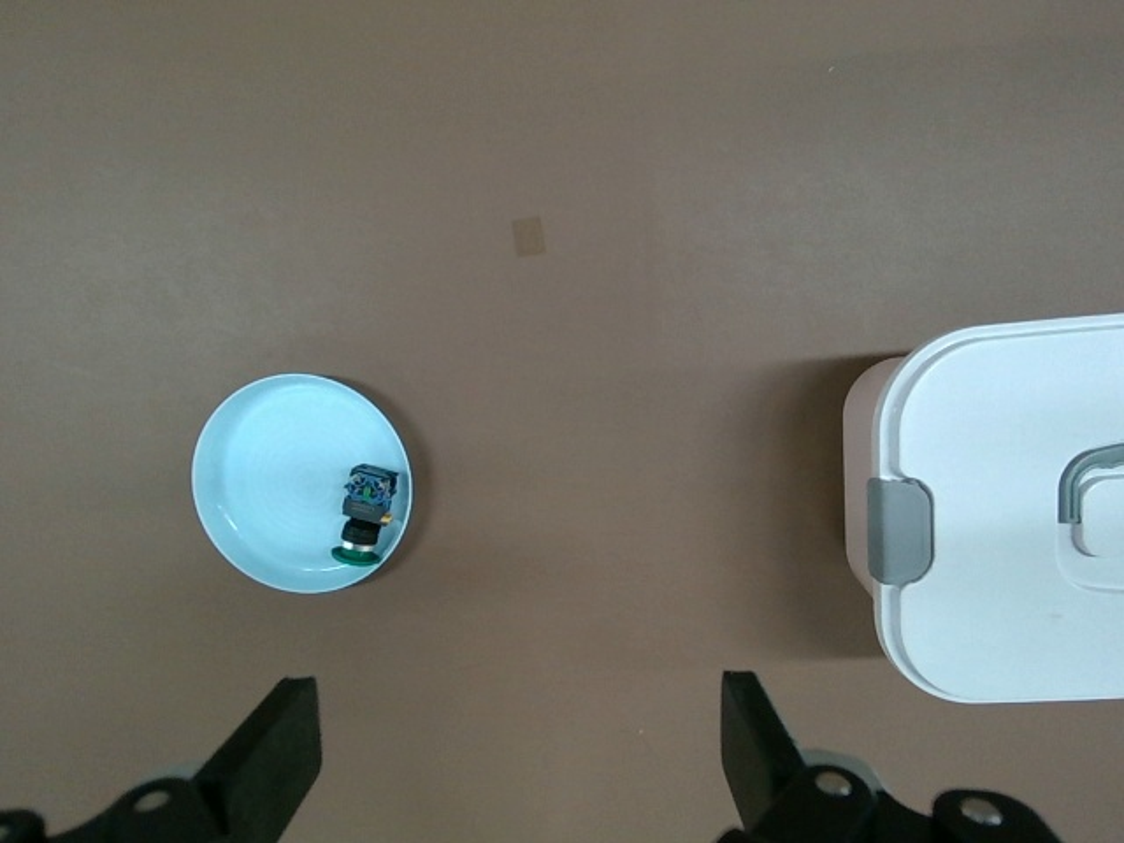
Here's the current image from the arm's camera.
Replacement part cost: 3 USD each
Question: Set the gripper width for the plate located at <266, 475>: how wide is it, in cm? Tell me briefly.
Answer: 18.8 centimetres

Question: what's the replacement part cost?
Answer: 3 USD each

Question: how far is it the switch located at <366, 513> to the plate located at <266, 475>
Answer in cm. Tell me briefly.
Answer: Somewhere around 10.2 centimetres.

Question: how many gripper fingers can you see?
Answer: Two

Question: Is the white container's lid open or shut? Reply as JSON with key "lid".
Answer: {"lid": "shut"}

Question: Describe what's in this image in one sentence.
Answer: A top-down view of a brown surface with a small electrical part with a green end on a round light blue plate, a white lidded container at the right edge, and black gripper fingers at the bottom.

